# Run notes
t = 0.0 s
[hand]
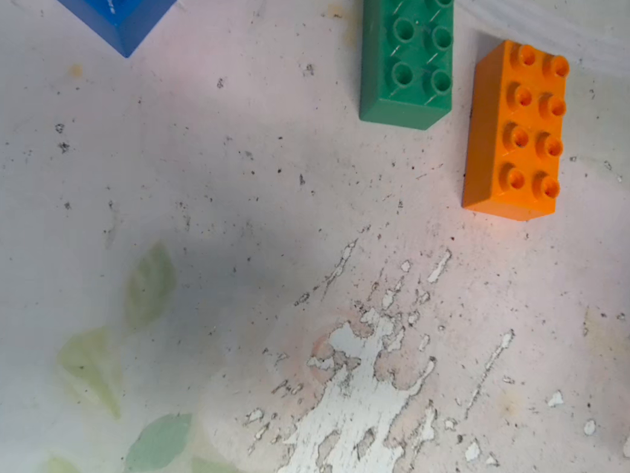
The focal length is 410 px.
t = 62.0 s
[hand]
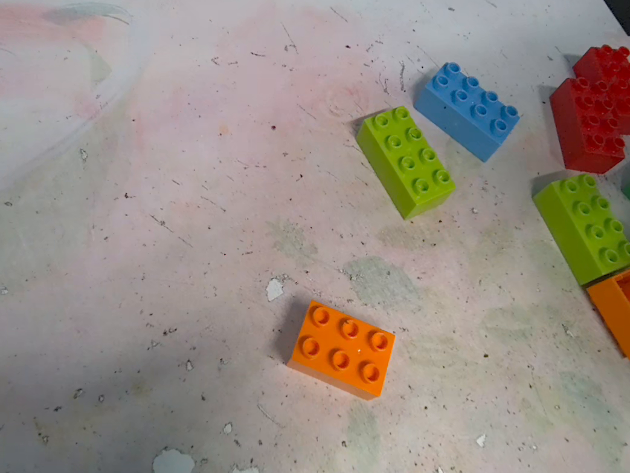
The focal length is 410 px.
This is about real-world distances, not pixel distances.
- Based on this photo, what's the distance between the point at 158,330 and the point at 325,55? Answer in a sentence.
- In the real scene, the point at 158,330 and the point at 325,55 are separated by 8 in, point to point.
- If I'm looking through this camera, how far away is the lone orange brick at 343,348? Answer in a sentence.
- Measured from the camera, the lone orange brick at 343,348 is 8 in away.
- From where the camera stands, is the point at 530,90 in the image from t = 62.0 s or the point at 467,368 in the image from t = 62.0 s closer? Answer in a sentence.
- Of the point at 530,90 in the image from t = 62.0 s and the point at 467,368 in the image from t = 62.0 s, the shallower in depth is the point at 467,368 in the image from t = 62.0 s.
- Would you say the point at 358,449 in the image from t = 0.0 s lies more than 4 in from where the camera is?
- yes
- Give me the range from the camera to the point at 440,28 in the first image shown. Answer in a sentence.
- The camera sees the point at 440,28 in the first image shown at a depth of 7 in.
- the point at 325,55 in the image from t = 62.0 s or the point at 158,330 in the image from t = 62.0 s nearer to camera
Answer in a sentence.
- Of the point at 325,55 in the image from t = 62.0 s and the point at 158,330 in the image from t = 62.0 s, nearest the camera position is the point at 158,330 in the image from t = 62.0 s.
